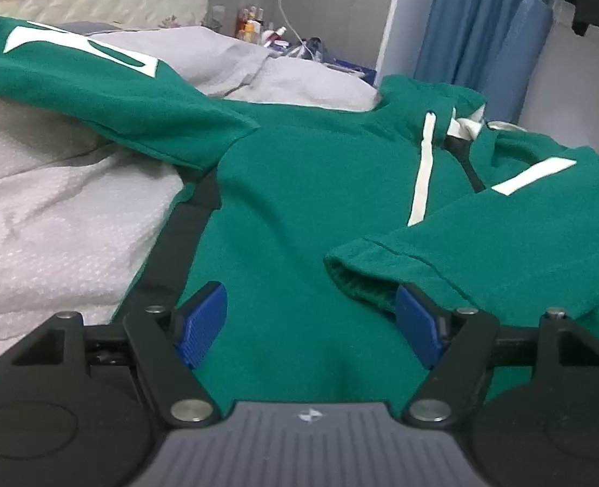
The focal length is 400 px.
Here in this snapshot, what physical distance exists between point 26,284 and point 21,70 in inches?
8.57

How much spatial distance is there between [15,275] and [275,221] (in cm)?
18.4

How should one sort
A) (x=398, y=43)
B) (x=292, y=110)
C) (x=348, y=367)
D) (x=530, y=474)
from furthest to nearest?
1. (x=398, y=43)
2. (x=292, y=110)
3. (x=348, y=367)
4. (x=530, y=474)

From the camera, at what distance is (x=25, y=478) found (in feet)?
0.14

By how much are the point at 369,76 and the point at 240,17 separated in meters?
0.48

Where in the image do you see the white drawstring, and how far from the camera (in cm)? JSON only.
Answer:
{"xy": [423, 176], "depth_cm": 40.4}

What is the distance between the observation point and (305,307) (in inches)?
9.53

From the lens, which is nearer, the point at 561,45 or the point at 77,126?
the point at 77,126

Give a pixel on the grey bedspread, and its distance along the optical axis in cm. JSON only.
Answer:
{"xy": [5, 203], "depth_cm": 26.5}

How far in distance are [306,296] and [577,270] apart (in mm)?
214

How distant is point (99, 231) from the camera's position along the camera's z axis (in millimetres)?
279

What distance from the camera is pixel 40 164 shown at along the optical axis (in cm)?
34.2

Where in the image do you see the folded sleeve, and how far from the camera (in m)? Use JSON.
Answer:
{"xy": [492, 246], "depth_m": 0.306}

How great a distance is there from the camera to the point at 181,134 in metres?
0.34

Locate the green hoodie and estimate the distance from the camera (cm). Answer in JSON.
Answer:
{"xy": [313, 203], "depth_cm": 31.4}

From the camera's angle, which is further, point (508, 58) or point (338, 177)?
point (508, 58)

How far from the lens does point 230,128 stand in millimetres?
342

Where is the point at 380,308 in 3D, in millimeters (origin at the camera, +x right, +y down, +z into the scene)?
(51, 42, 251)

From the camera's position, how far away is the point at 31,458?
0.05 m

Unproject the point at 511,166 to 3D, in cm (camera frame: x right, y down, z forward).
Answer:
(27.3, -9.3, 46.0)

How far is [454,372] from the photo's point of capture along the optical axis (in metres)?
0.07
